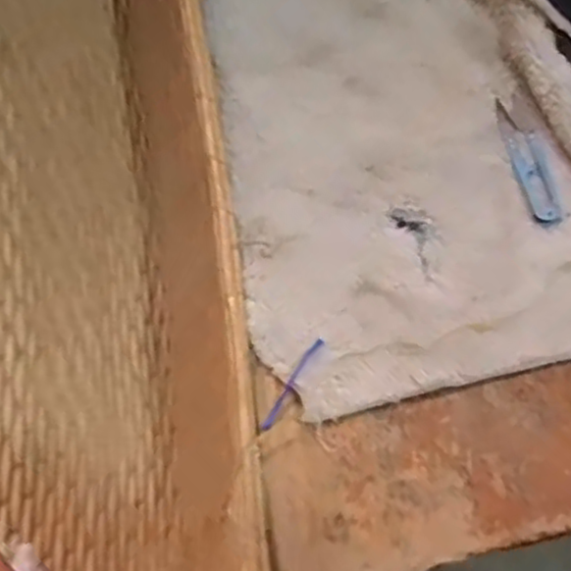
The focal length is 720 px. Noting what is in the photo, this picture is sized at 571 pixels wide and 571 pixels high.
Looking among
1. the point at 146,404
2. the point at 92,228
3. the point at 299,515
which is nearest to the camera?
the point at 299,515

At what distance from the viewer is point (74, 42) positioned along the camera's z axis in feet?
2.322

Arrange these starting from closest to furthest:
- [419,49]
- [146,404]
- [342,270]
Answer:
[342,270] → [419,49] → [146,404]

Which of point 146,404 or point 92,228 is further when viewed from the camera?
point 92,228

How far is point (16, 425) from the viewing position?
63.2cm

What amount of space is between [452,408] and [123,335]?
0.316 m

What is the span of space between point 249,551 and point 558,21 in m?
0.383

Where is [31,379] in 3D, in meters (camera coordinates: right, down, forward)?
(-0.192, 0.071, 0.642)

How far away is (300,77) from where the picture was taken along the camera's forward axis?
50.9cm

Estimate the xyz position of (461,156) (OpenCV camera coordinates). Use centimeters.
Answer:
(11.9, -8.7, 46.3)

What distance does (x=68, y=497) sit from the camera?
605 millimetres

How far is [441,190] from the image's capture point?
455 mm

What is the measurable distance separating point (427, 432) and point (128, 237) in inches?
13.81

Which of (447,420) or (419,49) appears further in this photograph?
(419,49)

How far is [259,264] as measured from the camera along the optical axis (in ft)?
1.474

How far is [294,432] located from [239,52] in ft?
0.900

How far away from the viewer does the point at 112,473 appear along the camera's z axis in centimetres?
60.1

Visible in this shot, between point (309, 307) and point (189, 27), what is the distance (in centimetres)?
21.6

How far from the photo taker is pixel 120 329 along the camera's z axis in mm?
633

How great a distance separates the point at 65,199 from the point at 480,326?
413 mm

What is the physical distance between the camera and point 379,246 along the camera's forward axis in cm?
44.5

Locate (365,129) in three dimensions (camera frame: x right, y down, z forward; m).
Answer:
(0.056, -0.107, 0.483)

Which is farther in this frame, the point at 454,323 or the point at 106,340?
the point at 106,340
